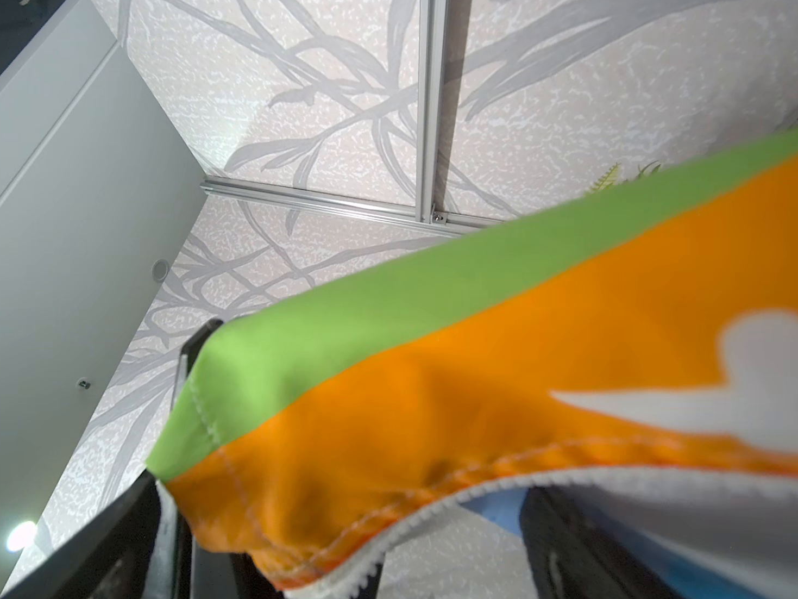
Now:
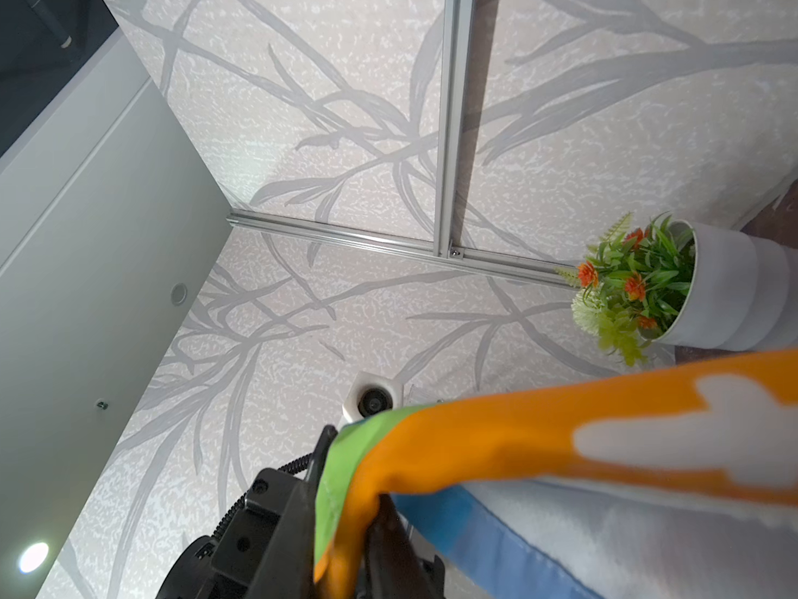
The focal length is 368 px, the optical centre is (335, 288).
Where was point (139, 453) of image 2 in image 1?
[113, 429]
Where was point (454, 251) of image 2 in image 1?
[437, 216]
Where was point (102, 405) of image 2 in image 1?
[84, 384]
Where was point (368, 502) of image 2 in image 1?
moved
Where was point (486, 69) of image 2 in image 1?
[468, 8]
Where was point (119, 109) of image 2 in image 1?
[86, 73]
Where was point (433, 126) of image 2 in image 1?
[413, 76]
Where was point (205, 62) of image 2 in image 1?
[164, 5]
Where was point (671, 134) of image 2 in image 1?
[662, 80]
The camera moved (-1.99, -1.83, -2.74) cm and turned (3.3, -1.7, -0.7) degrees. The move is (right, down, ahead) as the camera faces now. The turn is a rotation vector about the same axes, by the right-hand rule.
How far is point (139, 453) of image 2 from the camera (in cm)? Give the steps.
Same point in image 1: (113, 429)
Lens distortion: small, but non-square pixels can throw off triangulation
Depth: about 74.6 cm
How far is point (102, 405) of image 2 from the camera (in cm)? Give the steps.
Same point in image 1: (84, 384)
Lens distortion: small
Corrected for the turn = (84, 384) rotated by (-3.3, 1.7, 0.7) degrees = (94, 402)
Parallax in x = 94 - 102 = -8 px, too small to triangulate
Depth: about 199.5 cm
